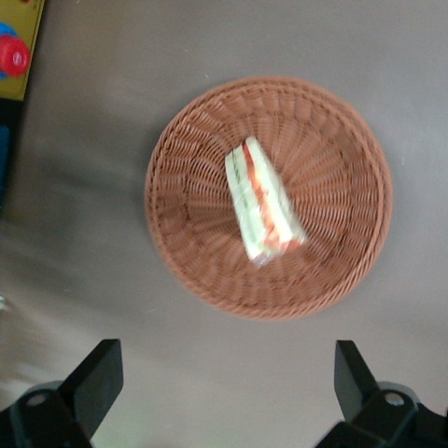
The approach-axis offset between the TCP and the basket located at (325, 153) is 11.9 inches.
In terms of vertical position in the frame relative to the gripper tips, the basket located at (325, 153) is further up.
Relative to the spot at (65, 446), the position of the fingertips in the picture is higher.
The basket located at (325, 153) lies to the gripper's right.
